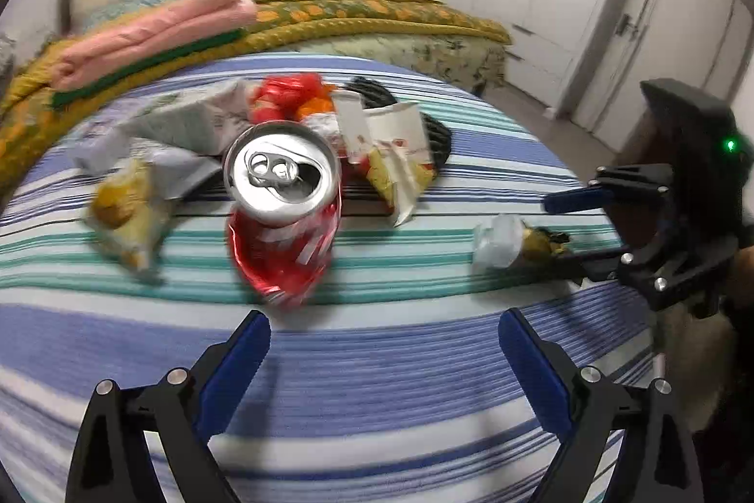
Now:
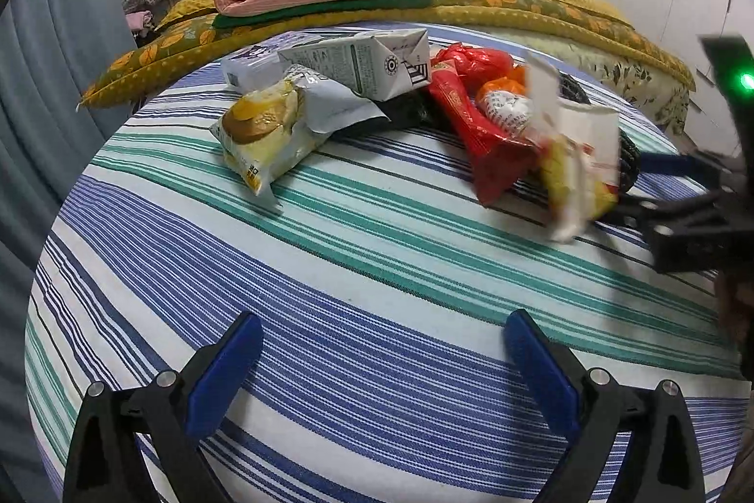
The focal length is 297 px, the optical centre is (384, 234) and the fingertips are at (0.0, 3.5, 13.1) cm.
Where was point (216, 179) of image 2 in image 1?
[102, 266]
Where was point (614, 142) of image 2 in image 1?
[421, 130]
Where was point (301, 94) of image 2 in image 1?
[150, 169]
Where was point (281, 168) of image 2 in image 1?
[153, 240]
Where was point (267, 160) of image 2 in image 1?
[141, 237]
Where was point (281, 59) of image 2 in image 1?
[120, 132]
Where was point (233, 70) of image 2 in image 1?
[78, 153]
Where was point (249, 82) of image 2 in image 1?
[96, 162]
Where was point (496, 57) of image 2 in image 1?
[305, 80]
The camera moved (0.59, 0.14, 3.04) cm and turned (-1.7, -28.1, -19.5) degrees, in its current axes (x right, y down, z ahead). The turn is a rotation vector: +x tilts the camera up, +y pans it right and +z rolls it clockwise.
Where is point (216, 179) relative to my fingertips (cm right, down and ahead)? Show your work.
Same point in image 1: (102, 266)
Lens distortion: too large to triangulate
Depth: about 16.4 cm
Right of the camera: about -10.6 cm
Down from the camera: about -3.5 cm
From the fingertips = (right, down, depth) - fingertips = (-10.6, -3.5, 16.4) - (0.0, 3.5, 13.1) = (-10.6, -7.0, 3.3) cm
Between the fingers? no
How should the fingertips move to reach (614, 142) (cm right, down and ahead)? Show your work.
Same point in image 1: (421, 130)
Lens distortion: too large to triangulate
Depth: about 12.0 cm
Right of the camera: about 12.5 cm
Down from the camera: about -5.0 cm
From the fingertips = (right, down, depth) - fingertips = (12.5, -5.0, 12.0) - (0.0, 3.5, 13.1) = (12.5, -8.5, -1.1) cm
Between the fingers? no
